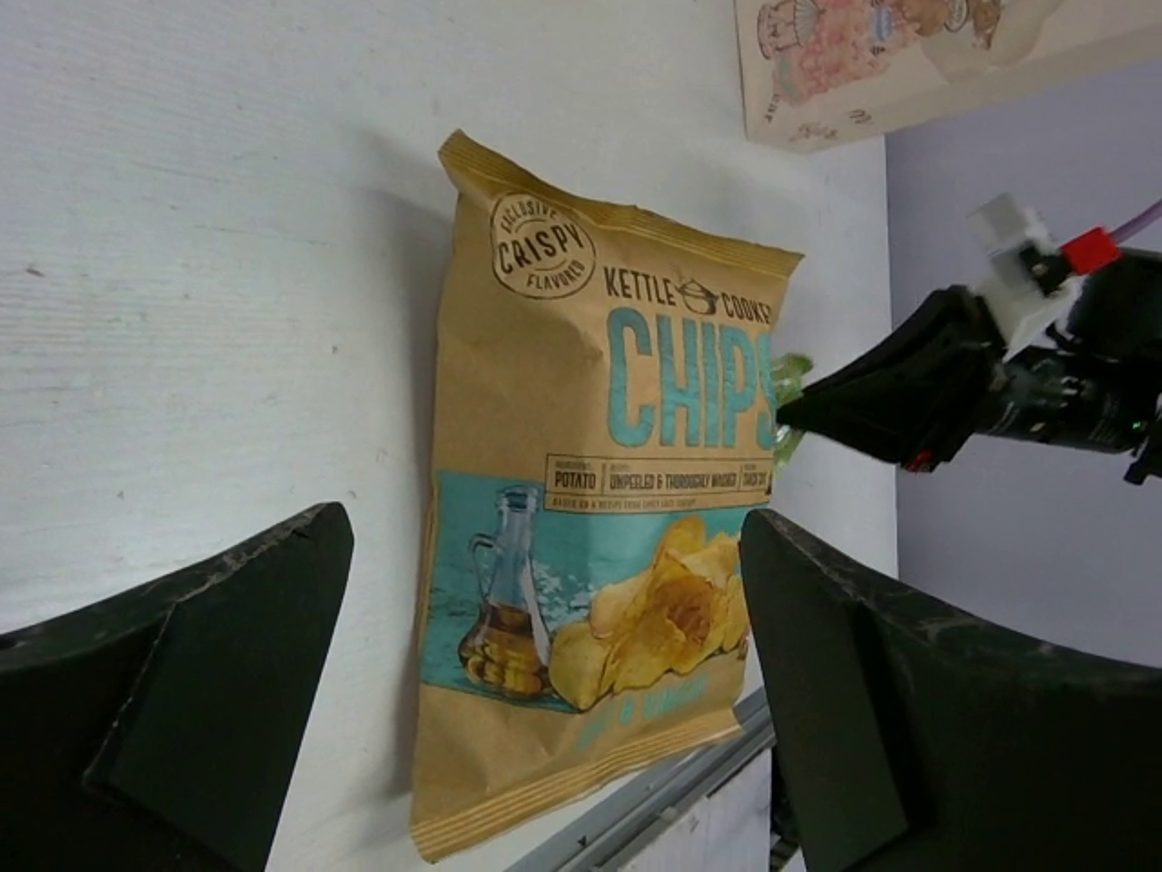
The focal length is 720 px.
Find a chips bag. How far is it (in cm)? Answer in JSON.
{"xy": [603, 449], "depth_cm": 26.9}
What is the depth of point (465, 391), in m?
0.282
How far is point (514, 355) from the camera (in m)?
0.272
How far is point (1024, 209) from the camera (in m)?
0.365
